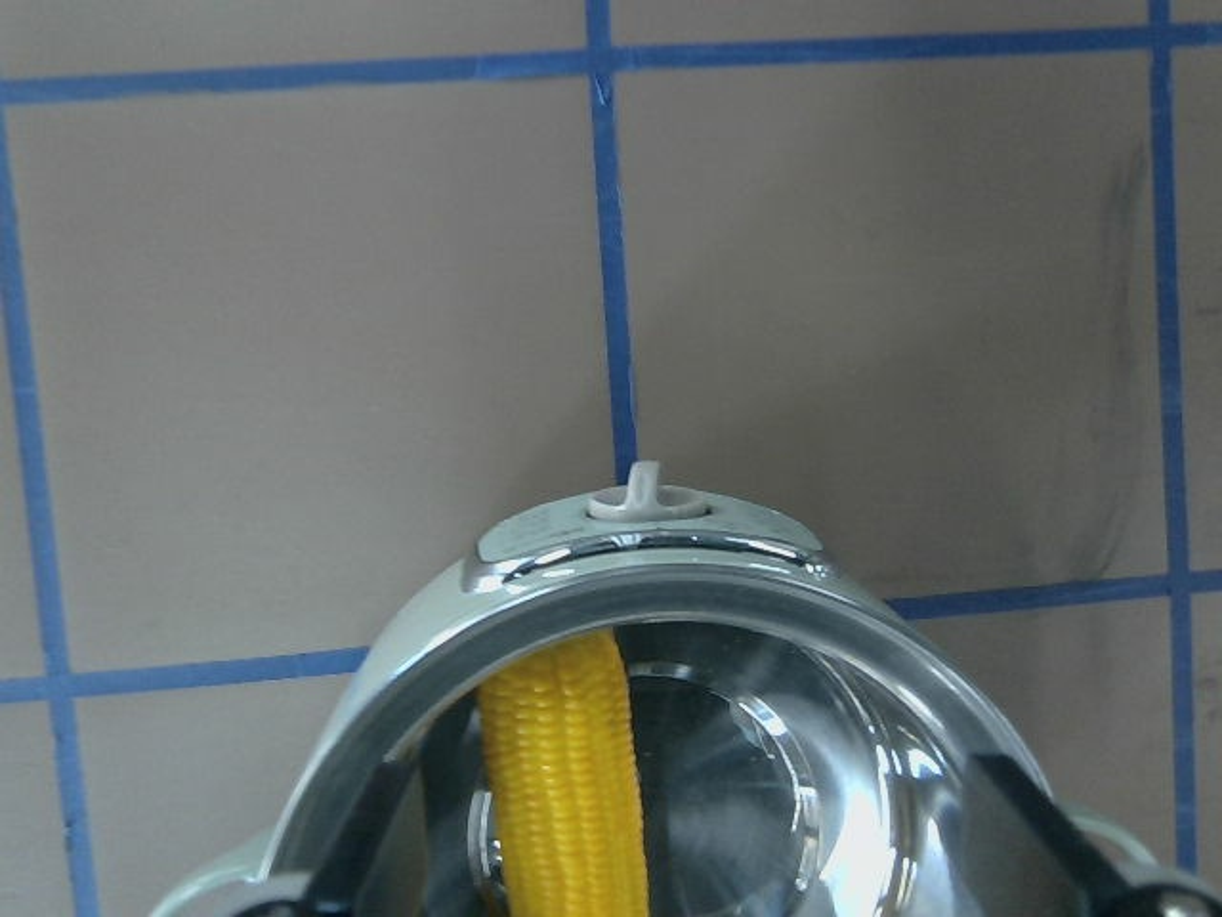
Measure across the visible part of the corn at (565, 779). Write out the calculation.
Real span ~ 4.6 cm
Edges: (492, 788), (634, 772)
Span in pixels = sqrt((634 - 492)**2 + (788 - 772)**2) = 143 px
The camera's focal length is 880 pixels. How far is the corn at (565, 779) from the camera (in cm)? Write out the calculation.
Distance = focal length * real span / span in pixels = 880 * 4.6 / 143 = 28.3 cm
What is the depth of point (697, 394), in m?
0.366
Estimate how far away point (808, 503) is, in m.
0.372
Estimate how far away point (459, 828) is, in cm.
30.6
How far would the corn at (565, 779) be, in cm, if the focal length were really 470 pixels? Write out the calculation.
Distance = focal length * real span / span in pixels = 470 * 4.6 / 143 = 15.1 cm
